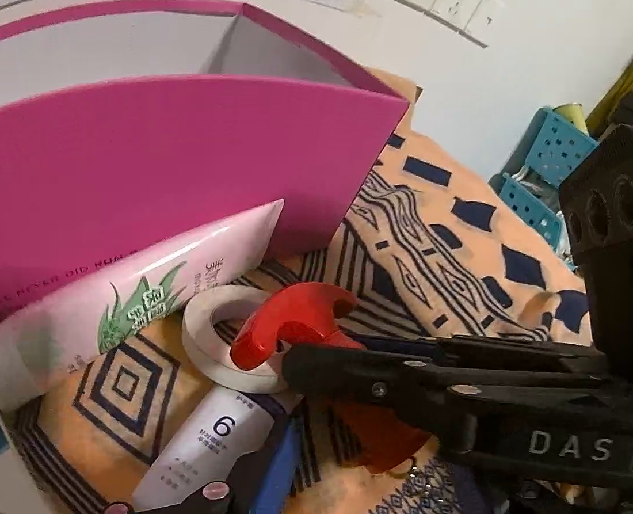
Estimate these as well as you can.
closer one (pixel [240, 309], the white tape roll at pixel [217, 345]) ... The white tape roll at pixel [217, 345].
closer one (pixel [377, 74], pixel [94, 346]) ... Pixel [94, 346].
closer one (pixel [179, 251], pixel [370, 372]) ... Pixel [370, 372].
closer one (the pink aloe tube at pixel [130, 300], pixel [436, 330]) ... The pink aloe tube at pixel [130, 300].
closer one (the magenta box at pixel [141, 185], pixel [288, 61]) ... The magenta box at pixel [141, 185].
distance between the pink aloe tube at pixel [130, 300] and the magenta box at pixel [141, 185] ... 42mm.
